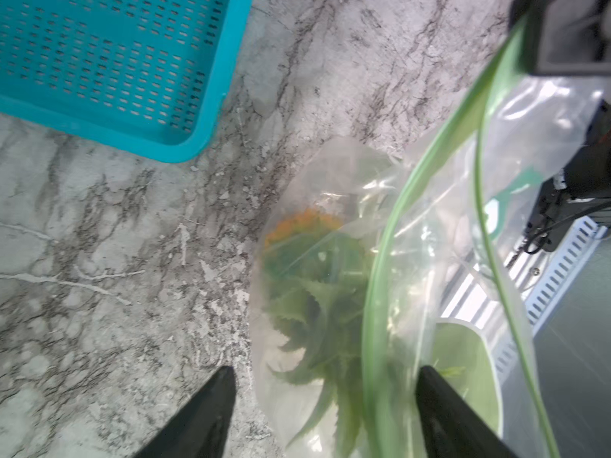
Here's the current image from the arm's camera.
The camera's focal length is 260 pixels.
What's the camera depth reading for the surface at [172, 431]? Reply in plain English.

0.065 metres, roughly.

What's the camera depth reading for the marble table at [86, 276]? Reply in plain English.

0.310 metres, roughly.

What's the camera depth reading for the surface at [553, 183]? Reply in plain English.

0.319 metres, roughly.

What's the camera depth reading for the surface at [173, 364]? Reply in plain English.

0.317 metres, roughly.

What's the camera depth reading for the surface at [69, 210]? Reply in plain English.

0.307 metres, roughly.

What's the camera depth reading for the surface at [235, 240]? Reply in plain English.

0.315 metres, roughly.

I need to know: is the surface at [430, 60] over 0.66 metres from the camera?

no

The marble table at [86, 276] is how far from the surface at [368, 64]? Reply in plain English.

~0.410 metres

